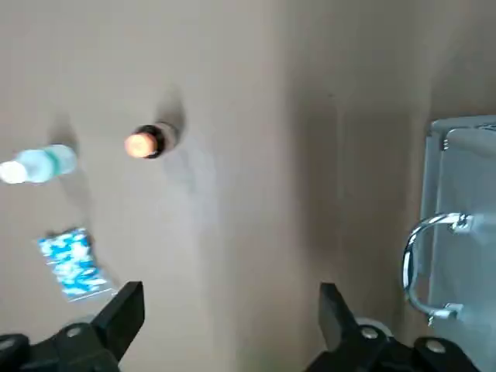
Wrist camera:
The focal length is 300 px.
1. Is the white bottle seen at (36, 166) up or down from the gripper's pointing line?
It's up.
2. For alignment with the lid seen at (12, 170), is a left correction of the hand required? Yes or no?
yes
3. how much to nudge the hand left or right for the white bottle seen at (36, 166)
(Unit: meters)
I'd say 0.28 meters to the left.
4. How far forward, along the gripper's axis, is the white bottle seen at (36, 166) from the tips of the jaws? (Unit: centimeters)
Roughly 25 centimeters ahead of the tips.
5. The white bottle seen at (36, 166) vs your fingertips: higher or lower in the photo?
In the photo, the white bottle seen at (36, 166) appears higher than the fingertips.
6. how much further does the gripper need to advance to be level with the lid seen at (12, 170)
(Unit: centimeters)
23 centimeters more.
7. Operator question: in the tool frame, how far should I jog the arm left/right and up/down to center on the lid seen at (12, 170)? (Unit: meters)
You'd move 0.30 meters to the left and 0.05 meters up.
